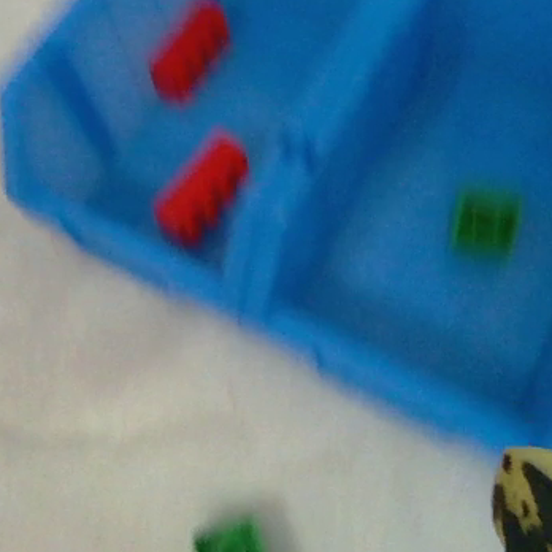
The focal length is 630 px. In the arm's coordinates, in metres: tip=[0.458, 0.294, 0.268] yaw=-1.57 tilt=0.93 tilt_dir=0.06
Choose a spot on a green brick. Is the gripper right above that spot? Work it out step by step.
Green brick: pixel (229, 551)
Spot straight below the gripper: (268, 537)
Error right in the image ≈ -0.019 m
Error up in the image ≈ -0.007 m
Image right, in the arm's axes = (cos(yaw), sin(yaw)) = (cos(-1.57), sin(-1.57)) = (0.001, -1.000)
Image up, in the arm's axes = (-sin(yaw), cos(yaw)) = (1.000, 0.001)
Move = error right · image right + error up · image up = -0.019 · (0.001, -1.000) + (-0.007) · (1.000, 0.001) = (-0.007, 0.019) m
Target = tip + move = (0.458, 0.294) + (-0.007, 0.019) = (0.451, 0.313) m
Distance to move = √((-0.007)² + 0.019²) = 0.02025 m
Lined up (within 0.02 m)? 0.02025 ≥ 0.02, so no
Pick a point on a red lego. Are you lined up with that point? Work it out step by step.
Red lego: pixel (189, 205)
Spot straight below the gripper: (268, 537)
Error right in the image ≈ -0.036 m
Error up in the image ≈ 0.172 m
Image right, in the arm's axes = (cos(yaw), sin(yaw)) = (cos(-1.57), sin(-1.57)) = (0.001, -1.000)
Image up, in the arm's axes = (-sin(yaw), cos(yaw)) = (1.000, 0.001)
Move = error right · image right + error up · image up = -0.036 · (0.001, -1.000) + 0.172 · (1.000, 0.001) = (0.172, 0.036) m
Target = tip + move = (0.458, 0.294) + (0.172, 0.036) = (0.630, 0.330) m
Distance to move = √(0.172² + 0.036²) = 0.176 m
Lined up (within 0.02 m)? 0.176 ≥ 0.02, so no
